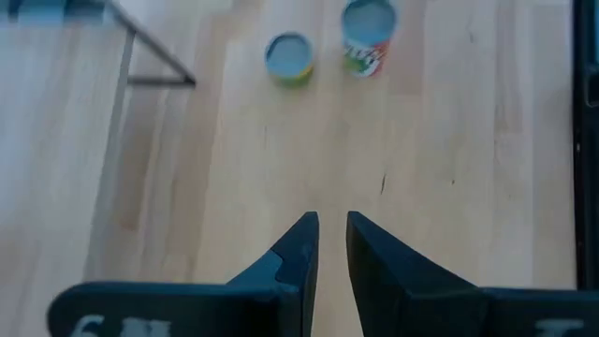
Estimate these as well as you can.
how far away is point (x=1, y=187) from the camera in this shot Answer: 294mm
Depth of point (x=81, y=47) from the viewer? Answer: 307mm
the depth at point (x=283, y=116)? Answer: 429mm
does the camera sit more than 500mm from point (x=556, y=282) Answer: no
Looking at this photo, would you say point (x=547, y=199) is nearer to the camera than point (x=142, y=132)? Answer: yes
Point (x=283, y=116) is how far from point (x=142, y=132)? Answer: 213mm
